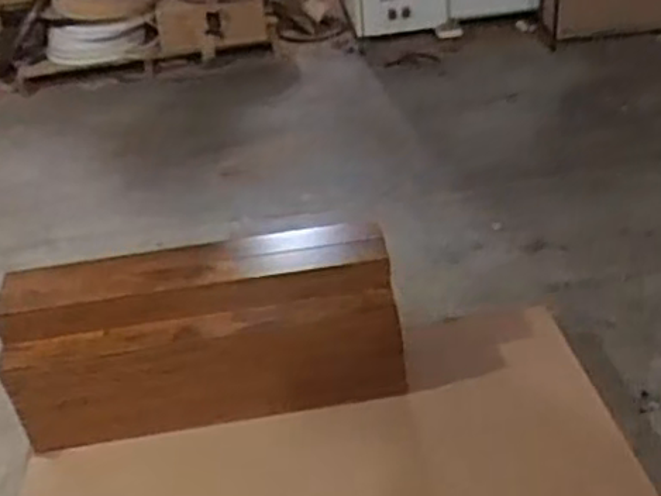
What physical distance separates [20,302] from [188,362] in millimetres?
339

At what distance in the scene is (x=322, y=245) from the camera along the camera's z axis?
1707 millimetres

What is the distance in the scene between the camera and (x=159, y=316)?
162.9 cm

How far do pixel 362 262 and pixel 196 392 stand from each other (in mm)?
416

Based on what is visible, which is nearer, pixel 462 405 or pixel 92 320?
pixel 92 320

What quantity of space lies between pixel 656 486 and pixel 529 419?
269 mm

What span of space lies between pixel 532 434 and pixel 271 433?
1.753ft

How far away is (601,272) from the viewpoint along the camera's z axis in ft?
7.368

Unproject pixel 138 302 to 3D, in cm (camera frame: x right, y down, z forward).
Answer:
(-36.5, 10.3, 161.9)

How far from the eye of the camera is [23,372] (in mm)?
1586

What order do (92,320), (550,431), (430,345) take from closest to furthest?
(92,320), (550,431), (430,345)

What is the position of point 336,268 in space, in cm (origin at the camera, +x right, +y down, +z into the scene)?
(1.1, 4.0, 168.5)

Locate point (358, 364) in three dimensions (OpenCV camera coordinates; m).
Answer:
(0.056, 0.232, 1.708)

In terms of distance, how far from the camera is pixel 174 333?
5.341ft

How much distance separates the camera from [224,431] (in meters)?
1.728

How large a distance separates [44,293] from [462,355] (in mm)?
926

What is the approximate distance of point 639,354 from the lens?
1.986 m

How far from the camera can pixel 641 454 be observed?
1753 mm

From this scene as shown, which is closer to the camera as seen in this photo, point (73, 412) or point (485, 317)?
point (73, 412)

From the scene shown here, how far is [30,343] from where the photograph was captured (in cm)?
159.5

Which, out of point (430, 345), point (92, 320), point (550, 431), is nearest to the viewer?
point (92, 320)

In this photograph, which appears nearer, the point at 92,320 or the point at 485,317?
the point at 92,320

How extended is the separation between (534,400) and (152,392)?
80.0cm
